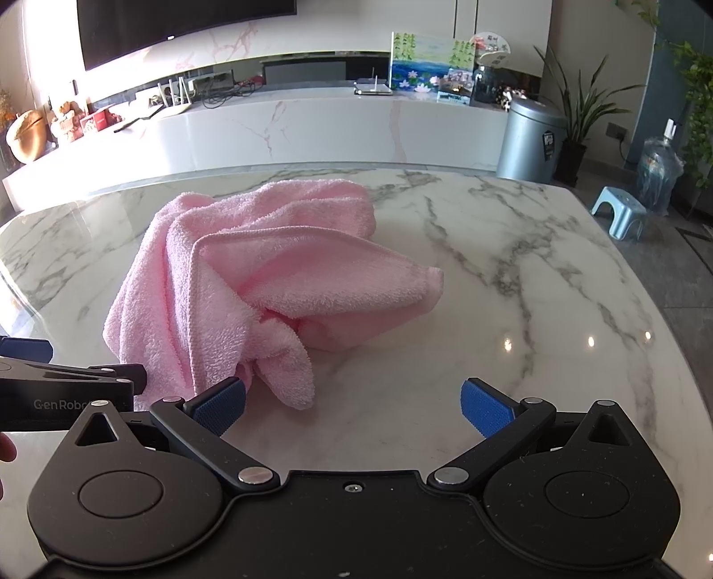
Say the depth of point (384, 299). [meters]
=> 0.197
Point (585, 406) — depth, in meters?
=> 0.191
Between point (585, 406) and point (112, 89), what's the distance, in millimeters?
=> 2132
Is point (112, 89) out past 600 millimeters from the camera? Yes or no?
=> Yes.
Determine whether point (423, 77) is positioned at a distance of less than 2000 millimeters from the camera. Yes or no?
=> Yes.
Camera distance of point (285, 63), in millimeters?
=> 1240
